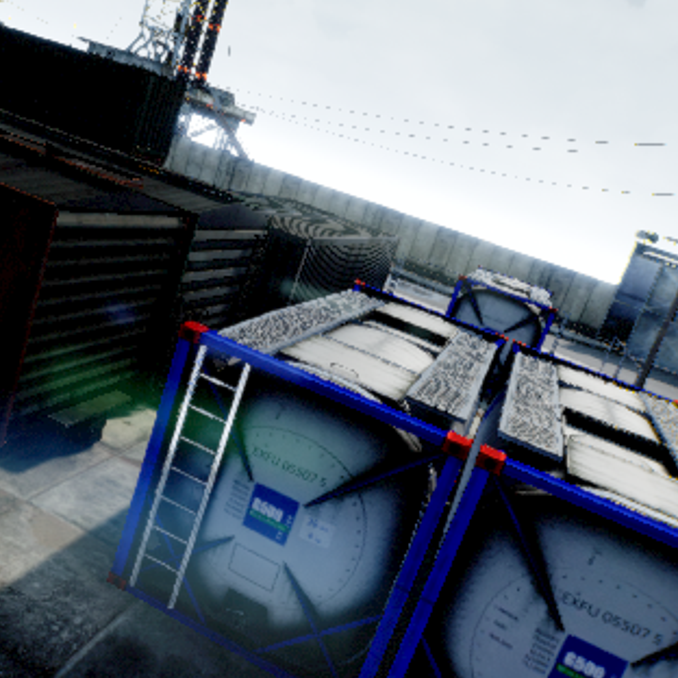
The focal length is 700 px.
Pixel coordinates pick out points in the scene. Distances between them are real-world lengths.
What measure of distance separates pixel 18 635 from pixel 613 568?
17.6ft

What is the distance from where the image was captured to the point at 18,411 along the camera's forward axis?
853 centimetres

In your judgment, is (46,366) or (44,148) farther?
(44,148)

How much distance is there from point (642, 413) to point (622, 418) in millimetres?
962

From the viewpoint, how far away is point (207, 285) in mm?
12519

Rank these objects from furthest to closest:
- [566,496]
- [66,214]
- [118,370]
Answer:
[118,370], [66,214], [566,496]

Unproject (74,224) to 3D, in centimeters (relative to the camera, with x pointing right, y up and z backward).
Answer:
(-322, 138, -819)

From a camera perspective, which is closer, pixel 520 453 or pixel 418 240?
pixel 520 453

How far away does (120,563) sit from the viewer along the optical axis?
7.38 meters

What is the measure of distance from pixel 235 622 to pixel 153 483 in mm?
1654

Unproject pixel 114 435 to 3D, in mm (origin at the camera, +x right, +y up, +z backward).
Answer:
(-3521, -1499, -10616)

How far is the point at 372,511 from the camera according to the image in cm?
663

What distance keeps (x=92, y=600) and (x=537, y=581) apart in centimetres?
440

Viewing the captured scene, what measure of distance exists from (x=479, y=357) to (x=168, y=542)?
17.3 ft

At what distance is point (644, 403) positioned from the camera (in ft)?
36.7

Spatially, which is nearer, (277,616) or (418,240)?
(277,616)

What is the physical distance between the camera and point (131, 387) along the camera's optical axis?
1141cm

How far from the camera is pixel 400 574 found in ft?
21.4

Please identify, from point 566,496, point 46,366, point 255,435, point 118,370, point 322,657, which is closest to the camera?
point 566,496

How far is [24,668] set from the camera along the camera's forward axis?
6.01 meters

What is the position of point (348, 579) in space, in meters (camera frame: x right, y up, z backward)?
(0.07, -2.31, -6.78)

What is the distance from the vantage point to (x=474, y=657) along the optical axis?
653cm

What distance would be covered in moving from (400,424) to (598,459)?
2378 millimetres
